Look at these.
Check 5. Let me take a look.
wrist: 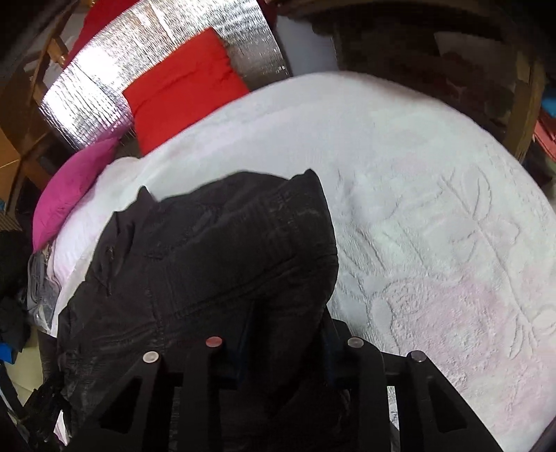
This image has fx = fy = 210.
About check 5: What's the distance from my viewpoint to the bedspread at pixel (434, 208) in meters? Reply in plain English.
Roughly 0.140m.
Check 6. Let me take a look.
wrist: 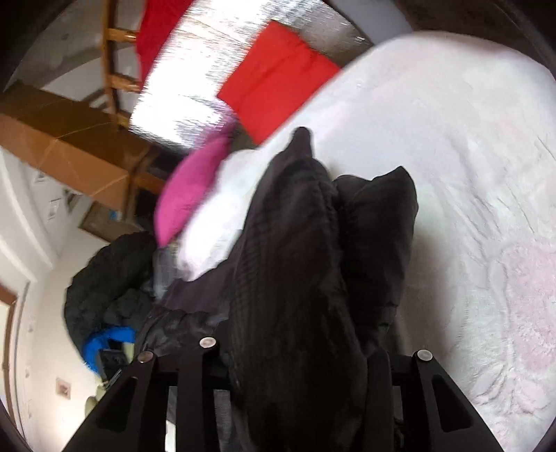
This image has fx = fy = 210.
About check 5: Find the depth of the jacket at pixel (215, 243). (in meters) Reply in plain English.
Somewhere near 0.158m.
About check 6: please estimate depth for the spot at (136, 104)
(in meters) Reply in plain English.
0.746m, roughly.
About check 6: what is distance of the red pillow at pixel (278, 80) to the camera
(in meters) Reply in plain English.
Estimated at 0.525m.
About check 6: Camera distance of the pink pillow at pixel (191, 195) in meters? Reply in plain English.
The depth is 0.599m.
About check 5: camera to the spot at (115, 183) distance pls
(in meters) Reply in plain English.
About 0.412m from the camera.
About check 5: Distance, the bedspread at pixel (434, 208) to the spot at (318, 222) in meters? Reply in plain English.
approx 0.100m
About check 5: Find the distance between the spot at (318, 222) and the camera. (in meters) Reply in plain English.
Somewhere near 0.144m.
